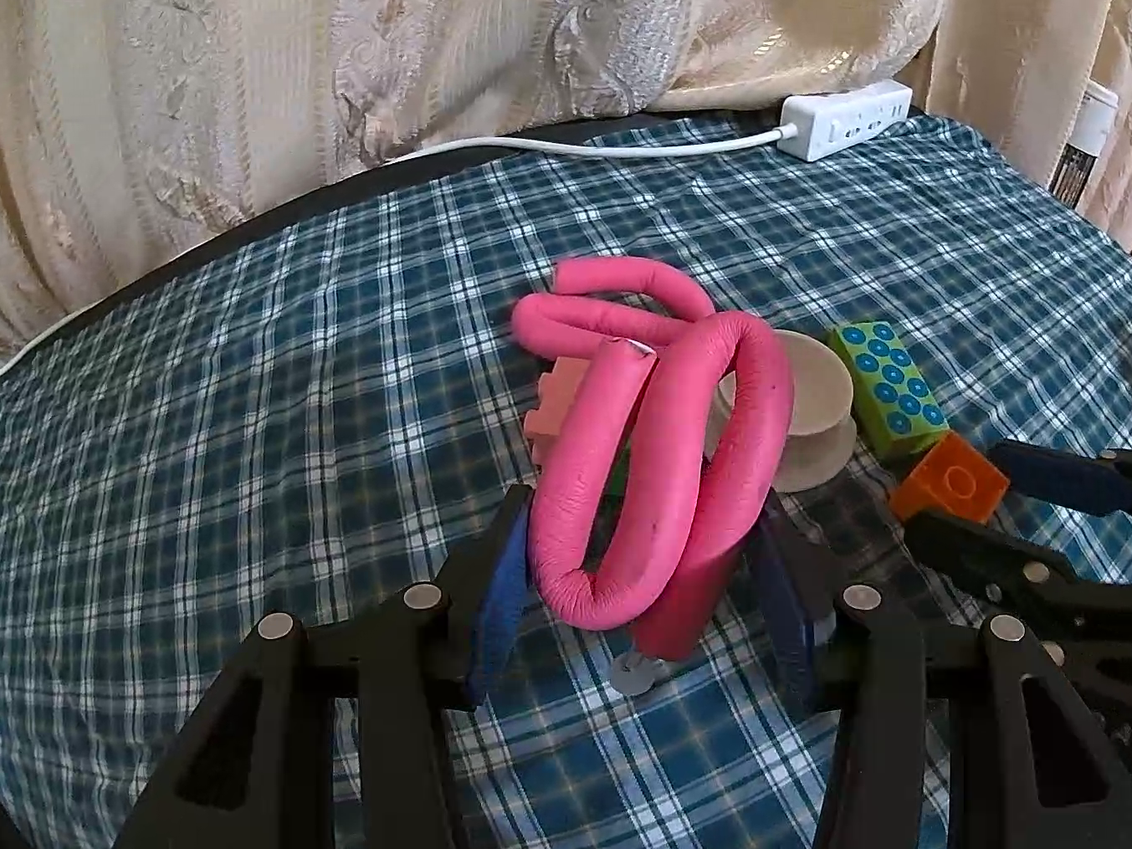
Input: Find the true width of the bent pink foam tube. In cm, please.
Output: 5.1
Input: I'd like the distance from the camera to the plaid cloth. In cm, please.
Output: 18.4
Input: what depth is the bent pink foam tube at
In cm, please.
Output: 10.0
